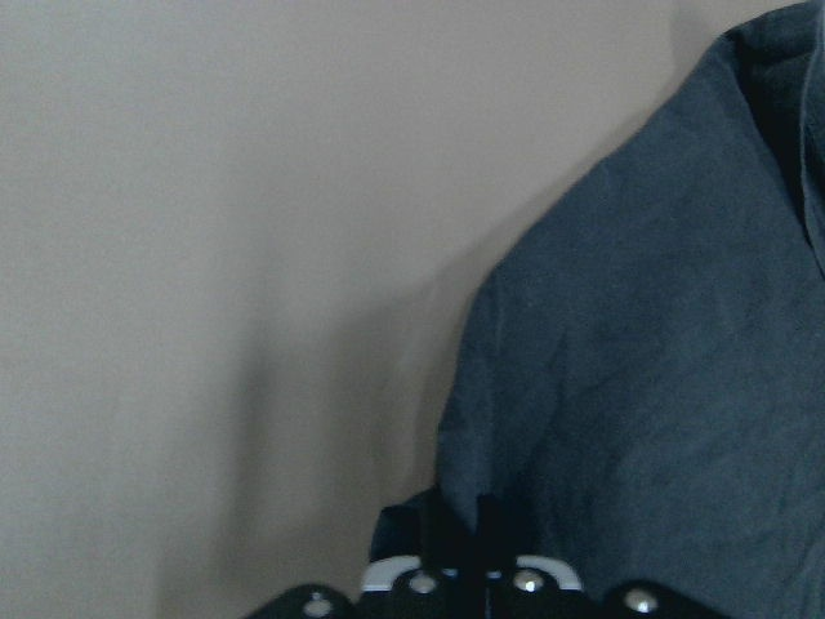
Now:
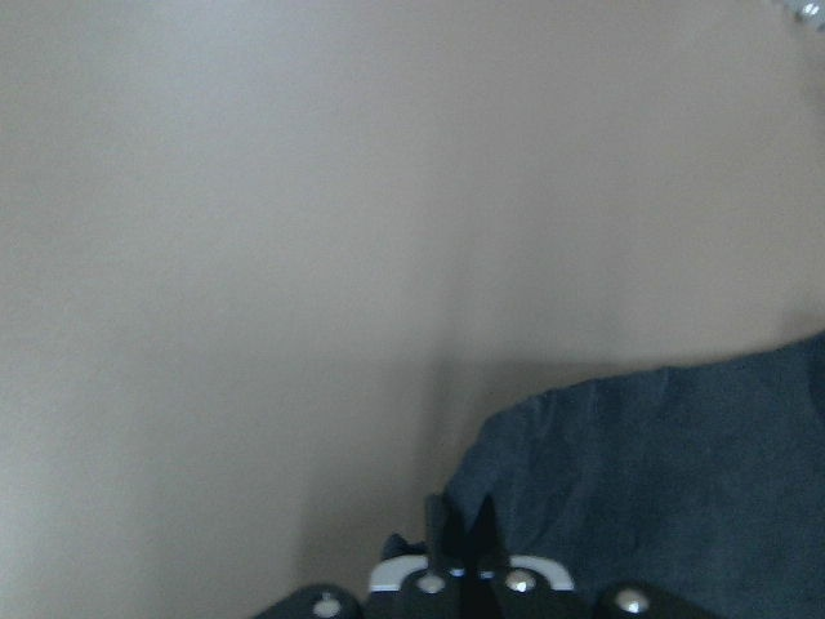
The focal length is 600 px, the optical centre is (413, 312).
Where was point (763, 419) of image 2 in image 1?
out of view
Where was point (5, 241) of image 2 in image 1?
out of view
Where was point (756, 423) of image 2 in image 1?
out of view
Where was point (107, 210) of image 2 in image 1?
out of view
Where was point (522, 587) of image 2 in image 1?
on the gripper
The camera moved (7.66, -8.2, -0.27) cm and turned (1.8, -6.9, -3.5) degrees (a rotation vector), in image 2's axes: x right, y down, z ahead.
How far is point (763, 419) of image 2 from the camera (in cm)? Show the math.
Match in image 1: out of view, so can't triangulate
Depth by eye: about 22.9 cm
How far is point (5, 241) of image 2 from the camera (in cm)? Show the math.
Match in image 1: out of view, so can't triangulate
Depth by eye: about 17.8 cm
